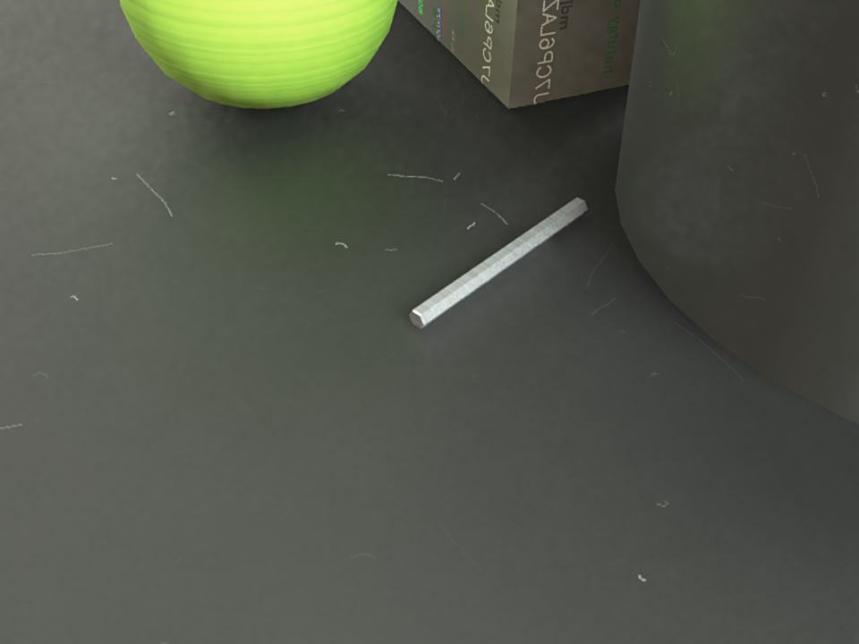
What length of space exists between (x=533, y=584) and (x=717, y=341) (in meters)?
0.084

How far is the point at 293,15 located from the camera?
27.5 centimetres

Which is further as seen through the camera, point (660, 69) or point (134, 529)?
point (660, 69)

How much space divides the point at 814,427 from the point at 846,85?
7.5 centimetres

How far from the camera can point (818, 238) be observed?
0.205m

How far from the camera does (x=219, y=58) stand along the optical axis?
11.11 inches

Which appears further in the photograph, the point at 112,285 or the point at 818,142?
the point at 112,285

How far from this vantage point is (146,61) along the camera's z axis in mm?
345

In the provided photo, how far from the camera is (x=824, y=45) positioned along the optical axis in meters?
0.187

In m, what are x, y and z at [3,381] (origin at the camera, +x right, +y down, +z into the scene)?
(-0.094, 0.013, 0.225)

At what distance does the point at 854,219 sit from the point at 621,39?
0.148m

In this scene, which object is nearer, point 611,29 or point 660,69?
point 660,69

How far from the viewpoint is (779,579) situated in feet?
0.625

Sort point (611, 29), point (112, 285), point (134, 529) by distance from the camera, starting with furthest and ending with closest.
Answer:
1. point (611, 29)
2. point (112, 285)
3. point (134, 529)

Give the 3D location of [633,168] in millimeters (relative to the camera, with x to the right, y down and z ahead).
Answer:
(52, -39, 264)

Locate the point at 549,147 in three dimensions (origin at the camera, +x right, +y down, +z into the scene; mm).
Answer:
(36, -53, 308)

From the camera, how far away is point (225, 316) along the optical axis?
0.802ft

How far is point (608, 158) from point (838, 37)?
12.2 centimetres

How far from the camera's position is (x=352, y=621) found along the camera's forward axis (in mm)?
181

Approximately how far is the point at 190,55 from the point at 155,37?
0.012 m

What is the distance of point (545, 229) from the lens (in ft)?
0.879

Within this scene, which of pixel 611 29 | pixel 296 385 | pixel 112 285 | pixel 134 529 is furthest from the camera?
pixel 611 29
